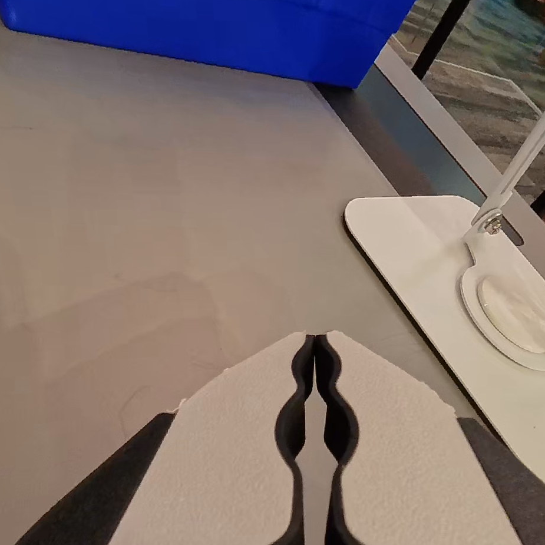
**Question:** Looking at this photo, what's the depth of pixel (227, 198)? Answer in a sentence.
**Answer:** Pixel (227, 198) has a depth from the camera of 27.4 centimetres.

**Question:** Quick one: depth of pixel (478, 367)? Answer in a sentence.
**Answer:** The estimated depth of pixel (478, 367) from the camera is 25.3 centimetres.

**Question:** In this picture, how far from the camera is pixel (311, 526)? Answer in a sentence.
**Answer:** Pixel (311, 526) is at a depth of 15.8 centimetres.

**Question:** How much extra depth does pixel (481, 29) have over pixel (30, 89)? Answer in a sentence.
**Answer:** Seen from the camera, pixel (481, 29) lies further off than pixel (30, 89) by about 438.3 centimetres.

